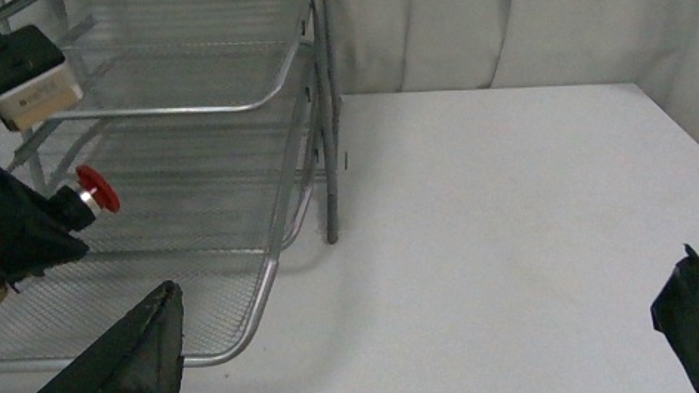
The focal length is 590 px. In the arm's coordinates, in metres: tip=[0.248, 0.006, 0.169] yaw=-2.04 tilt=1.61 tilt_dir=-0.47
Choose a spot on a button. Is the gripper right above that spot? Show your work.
Button: pixel (95, 186)
Spot straight below the gripper: below the image
Error right in the image ≈ -0.171 m
Error up in the image ≈ 0.232 m
Image right, in the arm's axes = (cos(yaw), sin(yaw)) = (cos(-2.04), sin(-2.04)) = (-0.452, -0.892)
Image up, in the arm's axes = (-sin(yaw), cos(yaw)) = (0.892, -0.452)
Move = error right × image right + error up × image up = -0.171 × (-0.452, -0.892) + 0.232 × (0.892, -0.452) = (0.284, 0.048) m
Goal = tip + move = (0.248, 0.006) + (0.284, 0.048) = (0.532, 0.054) m
Length of the move = √(0.284² + 0.048²) = 0.288 m
Lined up (within 0.02 m)? 0.288 ≥ 0.02, so no
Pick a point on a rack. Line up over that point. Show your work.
Rack: pixel (311, 11)
Spot straight below the gripper: below the image
Error right in the image ≈ -0.043 m
Error up in the image ≈ 0.379 m
Image right, in the arm's axes = (cos(yaw), sin(yaw)) = (cos(-2.04), sin(-2.04)) = (-0.452, -0.892)
Image up, in the arm's axes = (-sin(yaw), cos(yaw)) = (0.892, -0.452)
Move = error right × image right + error up × image up = -0.043 × (-0.452, -0.892) + 0.379 × (0.892, -0.452) = (0.358, -0.133) m
Goal = tip + move = (0.248, 0.006) + (0.358, -0.133) = (0.606, -0.127) m
Length of the move = √(0.358² + (-0.133)²) = 0.382 m
Lined up to begin with (within 0.02 m)? 0.382 ≥ 0.02, so no
